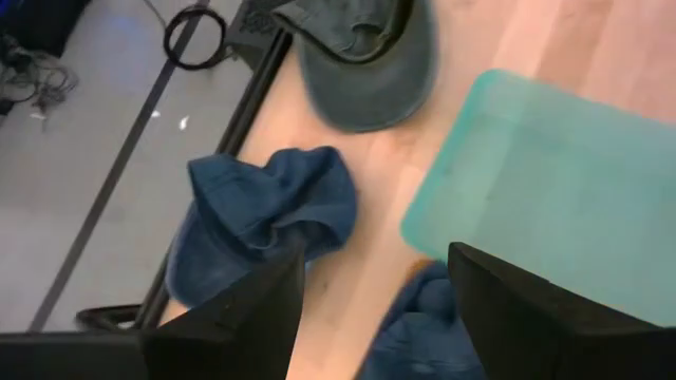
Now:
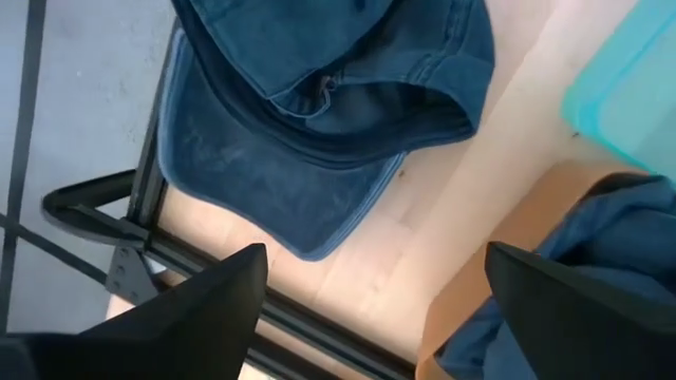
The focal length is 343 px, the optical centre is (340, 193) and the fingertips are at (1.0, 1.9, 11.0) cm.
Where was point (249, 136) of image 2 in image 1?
[227, 261]
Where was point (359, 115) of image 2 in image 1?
[295, 246]
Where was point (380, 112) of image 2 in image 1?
[306, 242]
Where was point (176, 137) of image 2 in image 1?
[180, 262]
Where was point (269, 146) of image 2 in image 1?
[240, 268]
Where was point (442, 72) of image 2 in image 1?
[325, 213]
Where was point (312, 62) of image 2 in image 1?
[259, 213]
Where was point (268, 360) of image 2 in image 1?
out of view
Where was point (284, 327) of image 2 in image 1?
out of view
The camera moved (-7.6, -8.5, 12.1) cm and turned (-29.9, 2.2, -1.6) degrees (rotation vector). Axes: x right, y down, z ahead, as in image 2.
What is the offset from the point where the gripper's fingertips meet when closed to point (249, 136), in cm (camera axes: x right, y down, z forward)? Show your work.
Same point in image 1: (227, 261)
Lens distortion: small
With the camera's turn undone = (227, 261) rotated by (29.9, -2.2, 1.6) degrees = (208, 73)
Parallax in y = 73 − 136 = -63 px
Pixels from centre = 73 − 193 = -120 px
Depth = (focal length × move down − pixels from centre × move ahead) / parallax = (343 × (-8.5) − (-120) × 12.1) / (-63) = (-2915.5 − (-1452)) / (-63) = -1463.5 / (-63) = 23.2 cm
Right of the camera = (x − centre x) × depth / focal length = (249 − 340) × 23.2 / 343 = -6.2 cm
Down from the camera = (y − centre y) × depth / focal length = (136 − 193) × 23.2 / 343 = -3.9 cm
Offset = (right, down, depth) − fingertips = (-6.2, -3.9, 23.2) − (1.0, 1.9, 11.0) = (-7.2, -5.8, 12.2) cm
Is that point where the fingertips would close? no
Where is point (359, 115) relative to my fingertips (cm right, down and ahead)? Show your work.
Same point in image 1: (295, 246)
Lens distortion: small
With the camera's turn undone = (295, 246) rotated by (29.9, -2.2, 1.6) degrees = (279, 59)
Parallax in x = 279 − 359 = -80 px
Pixels from centre = 279 − 340 = -61 px
Depth = (focal length × move right − pixels from centre × move ahead) / parallax = (343 × (-7.6) − (-61) × 12.1) / (-80) = (-2606.8 − (-738.1)) / (-80) = -1868.7 / (-80) = 23.4 cm
Right of the camera = (x − centre x) × depth / focal length = (359 − 340) × 23.4 / 343 = 1.3 cm
Down from the camera = (y − centre y) × depth / focal length = (115 − 193) × 23.4 / 343 = -5.3 cm
Offset = (right, down, depth) − fingertips = (1.3, -5.3, 23.4) − (1.0, 1.9, 11.0) = (0.3, -7.2, 12.4) cm
Is that point where the fingertips would close? no
